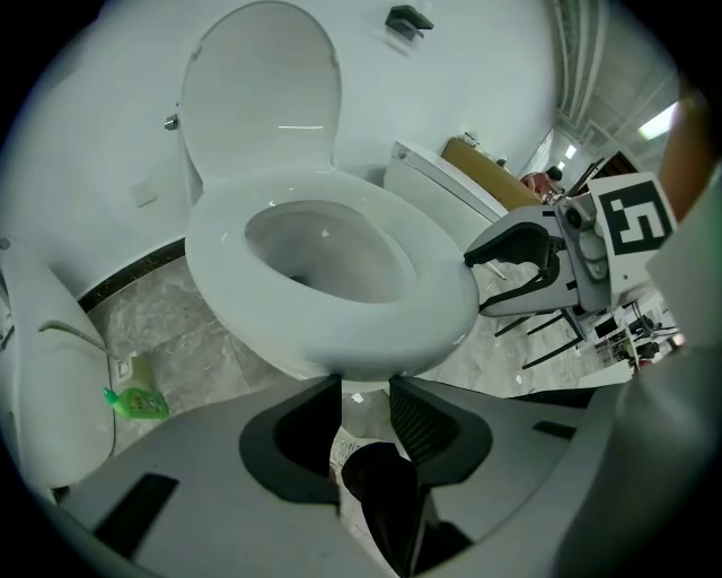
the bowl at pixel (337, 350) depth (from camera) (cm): 10
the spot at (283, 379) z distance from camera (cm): 47
